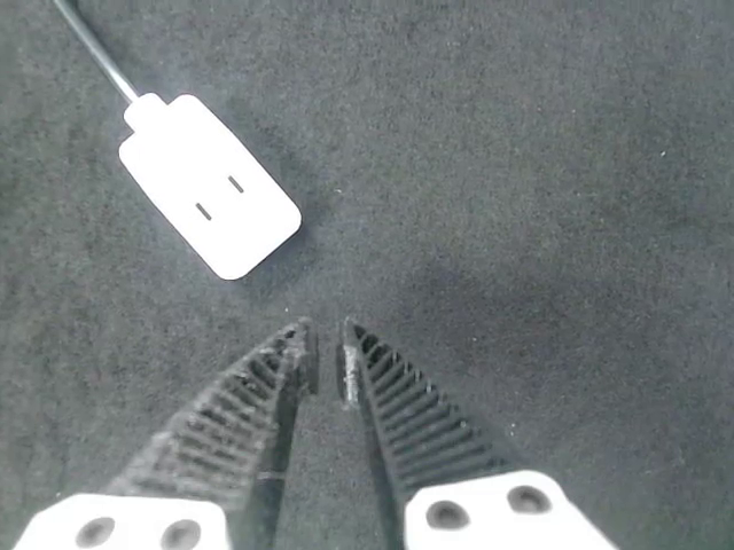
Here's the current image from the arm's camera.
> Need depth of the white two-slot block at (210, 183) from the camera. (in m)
Somewhere near 0.149 m.
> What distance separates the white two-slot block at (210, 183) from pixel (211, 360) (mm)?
Around 58 mm.
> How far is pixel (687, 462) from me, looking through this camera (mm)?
Somewhere near 189 mm.
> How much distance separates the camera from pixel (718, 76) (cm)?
Depth: 18.7 cm.
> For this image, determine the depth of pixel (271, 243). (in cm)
Its depth is about 15.3 cm.
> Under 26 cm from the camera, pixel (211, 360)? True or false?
true
